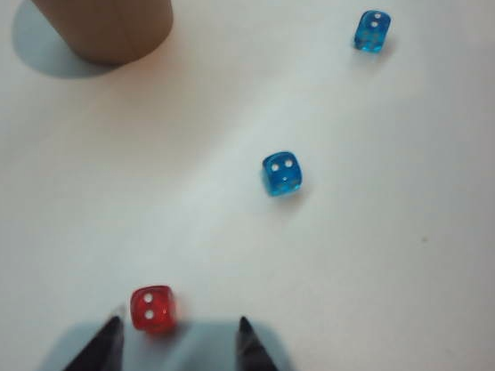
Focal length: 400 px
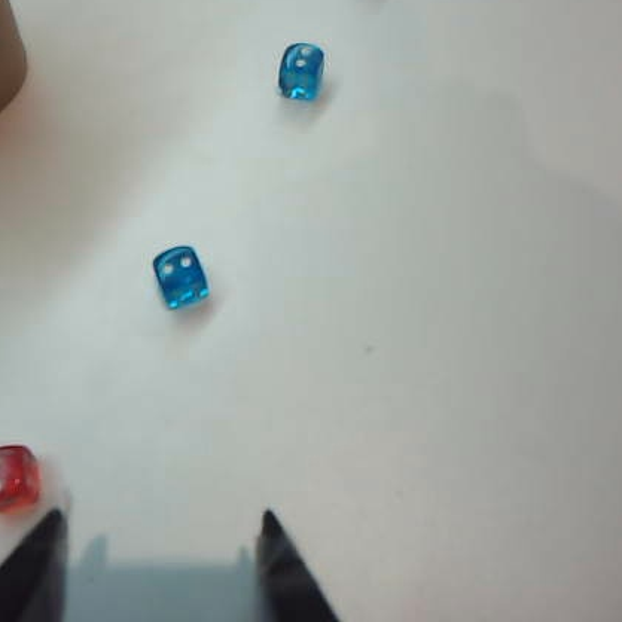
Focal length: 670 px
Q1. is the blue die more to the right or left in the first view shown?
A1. Right.

